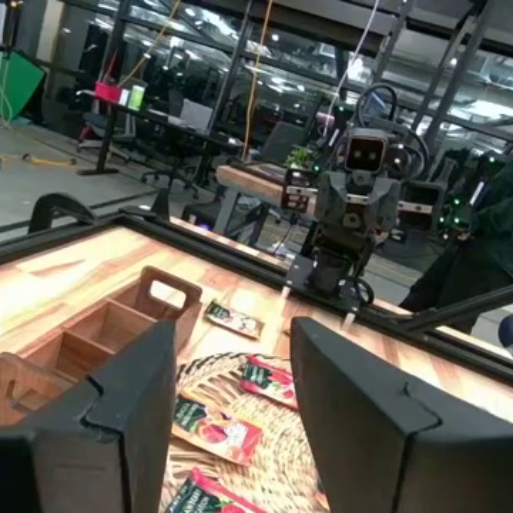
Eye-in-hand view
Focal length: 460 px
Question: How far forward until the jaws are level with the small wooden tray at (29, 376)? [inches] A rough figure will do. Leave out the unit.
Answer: 5

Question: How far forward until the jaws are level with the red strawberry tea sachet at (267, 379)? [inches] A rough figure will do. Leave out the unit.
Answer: 12

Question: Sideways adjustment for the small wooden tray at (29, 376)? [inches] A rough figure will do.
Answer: 4 to the left

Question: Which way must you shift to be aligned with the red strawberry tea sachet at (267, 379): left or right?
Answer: right

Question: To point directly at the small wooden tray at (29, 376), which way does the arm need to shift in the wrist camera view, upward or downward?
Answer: down

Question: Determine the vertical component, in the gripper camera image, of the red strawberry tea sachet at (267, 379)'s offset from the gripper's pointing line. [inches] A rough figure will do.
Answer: 8 down

